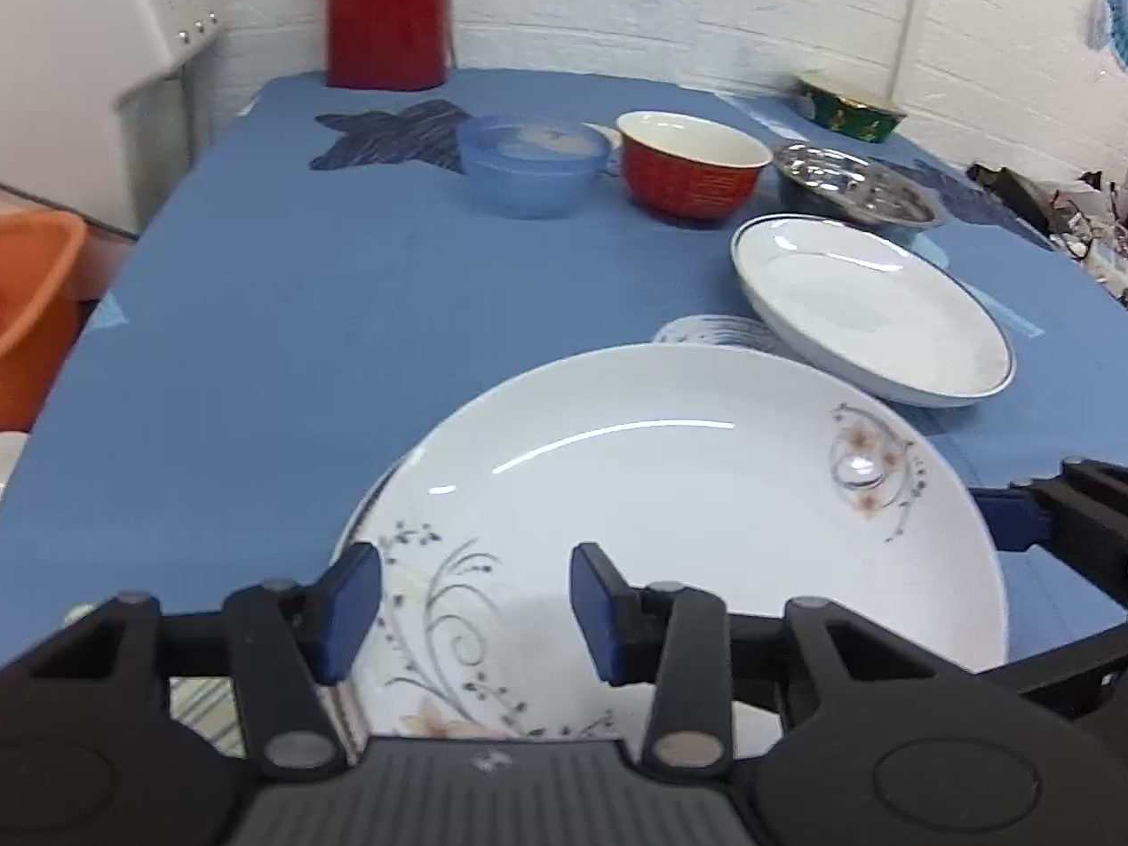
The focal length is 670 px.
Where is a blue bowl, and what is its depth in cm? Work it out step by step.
Location: (528, 168)
Edges: (462, 161), (599, 176)
Apparent span = sqrt((599 - 462)**2 + (176 - 161)**2) = 138 px
Actual span ~ 8.5 cm
Depth = focal length * actual span / apparent span = 670 * 8.5 / 138 = 41.3 cm
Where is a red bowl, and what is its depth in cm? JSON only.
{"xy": [687, 168], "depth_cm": 37.8}
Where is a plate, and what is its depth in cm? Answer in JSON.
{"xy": [869, 313], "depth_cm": 34.9}
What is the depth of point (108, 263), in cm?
60.6
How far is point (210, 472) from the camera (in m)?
0.231
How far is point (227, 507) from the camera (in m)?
0.219
